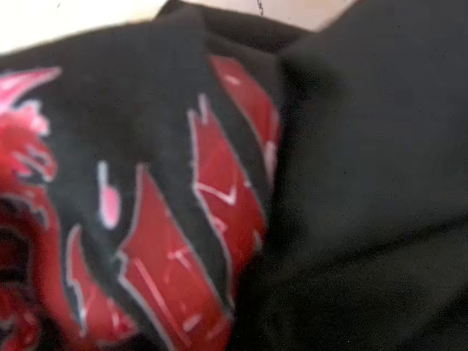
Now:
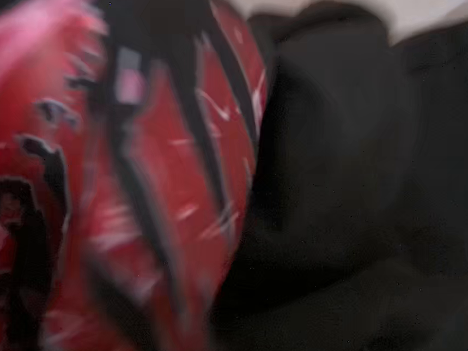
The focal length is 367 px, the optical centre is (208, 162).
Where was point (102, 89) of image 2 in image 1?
moved
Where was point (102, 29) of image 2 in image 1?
moved
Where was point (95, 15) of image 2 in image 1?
moved
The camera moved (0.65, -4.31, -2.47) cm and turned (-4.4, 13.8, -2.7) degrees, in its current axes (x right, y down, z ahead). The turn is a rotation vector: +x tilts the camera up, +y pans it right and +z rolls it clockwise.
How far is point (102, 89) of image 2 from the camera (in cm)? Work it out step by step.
In image 1: it moved, so can't triangulate
Depth by eye ≈ 6.5 cm
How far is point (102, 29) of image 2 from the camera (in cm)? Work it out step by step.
In image 1: it moved, so can't triangulate
Depth by eye ≈ 6.6 cm
